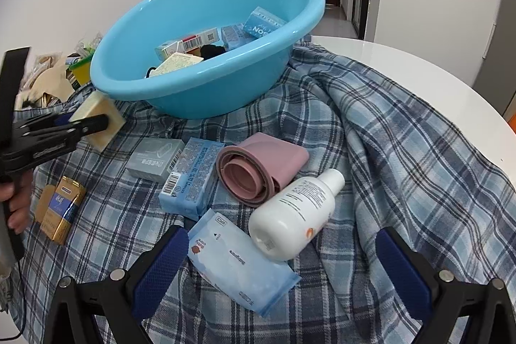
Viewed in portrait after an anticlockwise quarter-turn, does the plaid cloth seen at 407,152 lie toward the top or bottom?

top

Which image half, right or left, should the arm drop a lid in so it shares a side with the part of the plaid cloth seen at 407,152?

right

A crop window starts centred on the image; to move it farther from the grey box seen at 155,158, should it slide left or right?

right

